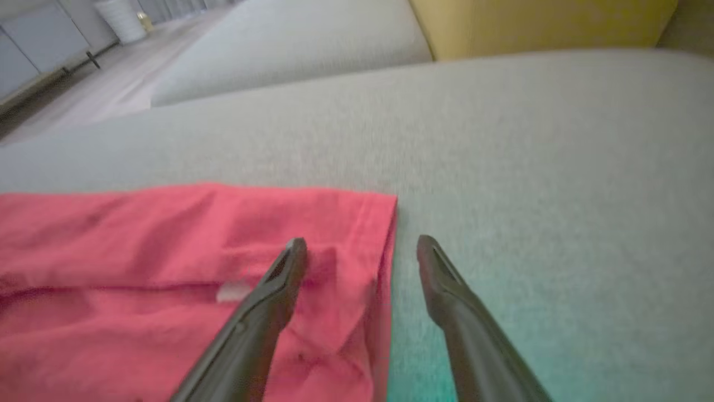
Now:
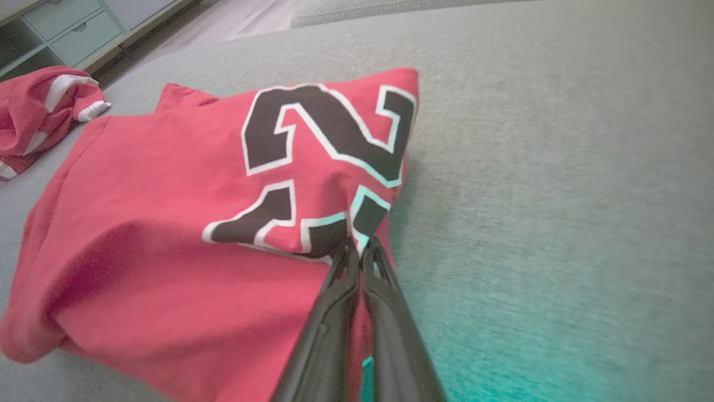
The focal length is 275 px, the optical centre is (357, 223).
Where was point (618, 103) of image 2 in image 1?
[343, 162]
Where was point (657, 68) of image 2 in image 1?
[377, 131]
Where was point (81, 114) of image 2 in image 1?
out of view
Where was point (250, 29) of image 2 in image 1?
[130, 99]
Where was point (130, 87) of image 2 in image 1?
out of view
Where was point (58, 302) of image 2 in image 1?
out of view
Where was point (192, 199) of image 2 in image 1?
out of view
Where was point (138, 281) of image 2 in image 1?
out of view
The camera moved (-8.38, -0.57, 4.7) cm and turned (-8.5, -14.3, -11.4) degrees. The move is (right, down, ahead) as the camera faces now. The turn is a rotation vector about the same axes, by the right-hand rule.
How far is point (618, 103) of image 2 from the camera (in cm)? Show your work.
In image 1: (343, 162)
Lens distortion: too large to triangulate
Estimated depth ≈ 13.2 cm
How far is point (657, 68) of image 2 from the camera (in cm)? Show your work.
In image 1: (377, 131)
Lens distortion: too large to triangulate
Estimated depth ≈ 14.1 cm
